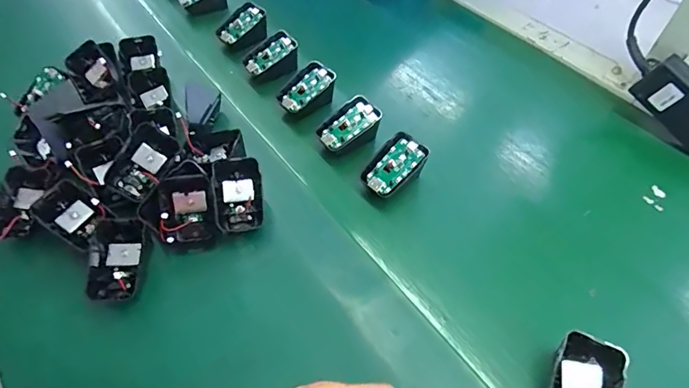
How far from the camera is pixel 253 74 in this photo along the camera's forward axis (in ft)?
1.820

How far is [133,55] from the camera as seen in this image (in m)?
0.532

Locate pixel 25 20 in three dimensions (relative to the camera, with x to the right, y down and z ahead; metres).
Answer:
(-0.561, -0.306, 0.764)

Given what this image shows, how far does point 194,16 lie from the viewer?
0.661 meters

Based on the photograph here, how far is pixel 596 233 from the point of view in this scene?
1.890ft

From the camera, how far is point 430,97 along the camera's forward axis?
0.548m

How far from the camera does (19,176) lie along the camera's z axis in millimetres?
411

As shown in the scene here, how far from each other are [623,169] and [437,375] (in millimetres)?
400

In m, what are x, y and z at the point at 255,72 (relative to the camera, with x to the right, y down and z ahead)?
(-0.113, -0.155, 0.553)

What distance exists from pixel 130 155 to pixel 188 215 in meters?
0.084

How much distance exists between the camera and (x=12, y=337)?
373 millimetres

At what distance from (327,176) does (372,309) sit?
0.165 m

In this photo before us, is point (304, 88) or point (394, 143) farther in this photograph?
point (304, 88)

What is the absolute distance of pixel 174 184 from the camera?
1.243ft

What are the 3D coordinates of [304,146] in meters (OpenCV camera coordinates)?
(-0.045, -0.054, 0.494)

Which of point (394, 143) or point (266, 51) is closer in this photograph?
point (394, 143)

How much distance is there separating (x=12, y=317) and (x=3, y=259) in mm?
55

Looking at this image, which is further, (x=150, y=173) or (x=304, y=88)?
(x=304, y=88)

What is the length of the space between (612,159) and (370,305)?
1.329 ft

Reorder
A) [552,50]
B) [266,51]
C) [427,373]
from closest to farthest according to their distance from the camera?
[427,373]
[266,51]
[552,50]

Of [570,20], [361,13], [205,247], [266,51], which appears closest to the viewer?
[205,247]

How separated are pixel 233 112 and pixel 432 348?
0.344 meters

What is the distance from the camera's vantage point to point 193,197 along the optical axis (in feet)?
1.282
